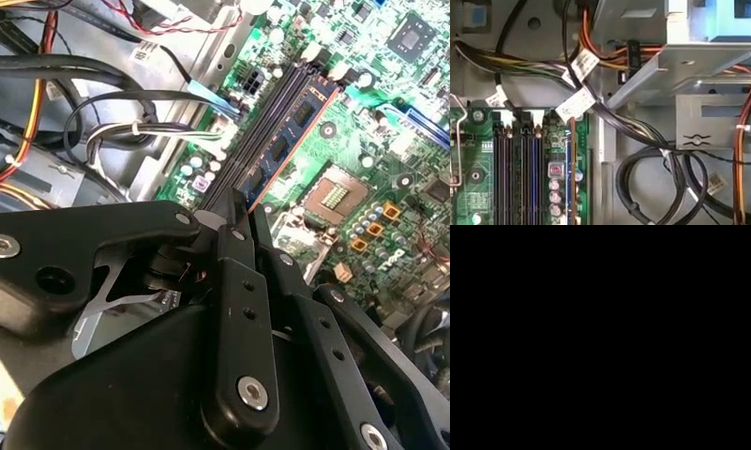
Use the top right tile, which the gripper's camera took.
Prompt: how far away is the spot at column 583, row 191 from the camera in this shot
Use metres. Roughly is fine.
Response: 0.28 m.

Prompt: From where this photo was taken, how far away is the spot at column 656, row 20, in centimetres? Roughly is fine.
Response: 25 cm.

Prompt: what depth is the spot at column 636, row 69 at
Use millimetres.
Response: 271 mm.

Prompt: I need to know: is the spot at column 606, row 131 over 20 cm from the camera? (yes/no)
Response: Yes.

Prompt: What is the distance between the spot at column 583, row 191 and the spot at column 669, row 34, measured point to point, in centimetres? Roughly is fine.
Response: 16 cm.

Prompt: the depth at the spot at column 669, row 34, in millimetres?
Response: 149 mm.

